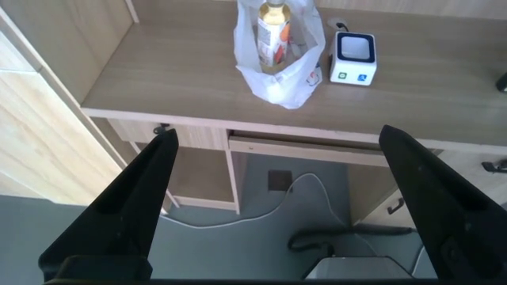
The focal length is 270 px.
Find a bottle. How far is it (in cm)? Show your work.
Pixel: (273, 27)
Opposite edges: (257, 36), (288, 36)
Size in pixels = 288 - 257 = 31 px
True size ≈ 6.5 cm
Distance = focal length * true size / size in pixels = 270 * 6.5 / 31 = 56.6 cm
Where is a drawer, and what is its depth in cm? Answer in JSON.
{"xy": [204, 138], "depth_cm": 62.0}
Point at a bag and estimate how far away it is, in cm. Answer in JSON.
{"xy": [286, 88], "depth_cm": 46.1}
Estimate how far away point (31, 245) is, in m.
1.066
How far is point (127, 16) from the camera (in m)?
0.693
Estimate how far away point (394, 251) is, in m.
1.029
